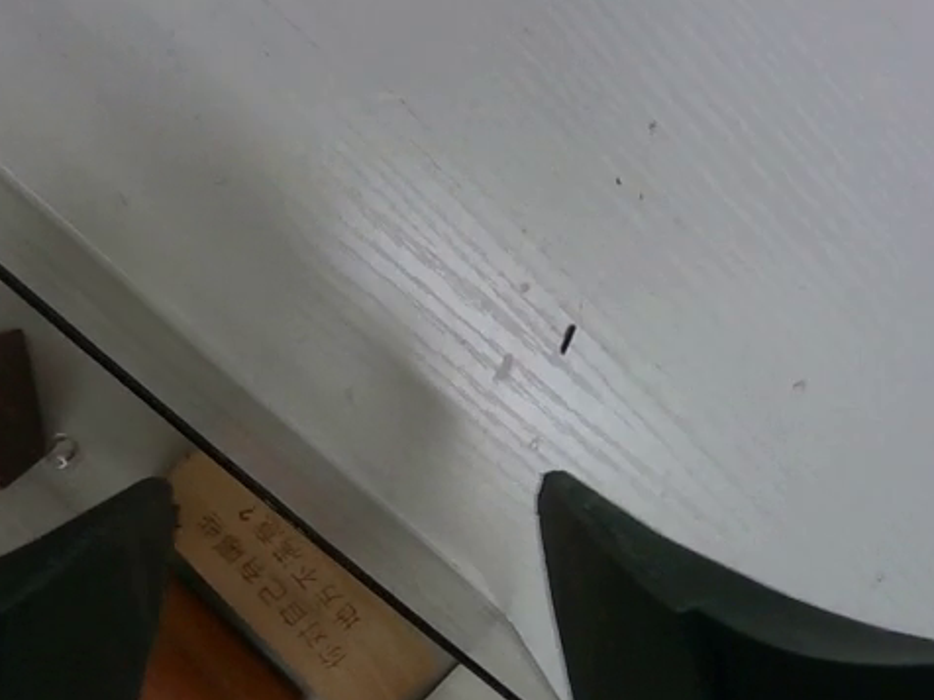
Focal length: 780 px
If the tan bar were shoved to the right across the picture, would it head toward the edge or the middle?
The middle
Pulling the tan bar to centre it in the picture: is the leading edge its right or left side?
Right
